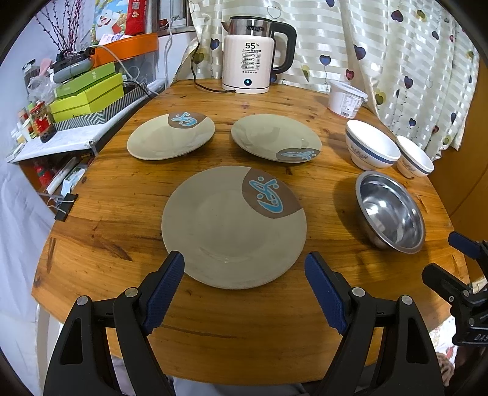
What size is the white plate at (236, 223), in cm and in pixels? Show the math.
Actual size: about 14.8 cm
Opposite edges: (161, 227), (306, 227)
Apparent size = 306 - 161 = 145 px
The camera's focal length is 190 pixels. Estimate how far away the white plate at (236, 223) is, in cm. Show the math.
Distance = focal length * actual size / apparent size = 190 * 14.8 / 145 = 19.4 cm
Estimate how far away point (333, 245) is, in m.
0.19
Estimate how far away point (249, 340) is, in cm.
12.7
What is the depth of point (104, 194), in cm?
21.2
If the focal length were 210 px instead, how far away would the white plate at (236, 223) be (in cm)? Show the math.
Distance = focal length * actual size / apparent size = 210 * 14.8 / 145 = 21.4 cm
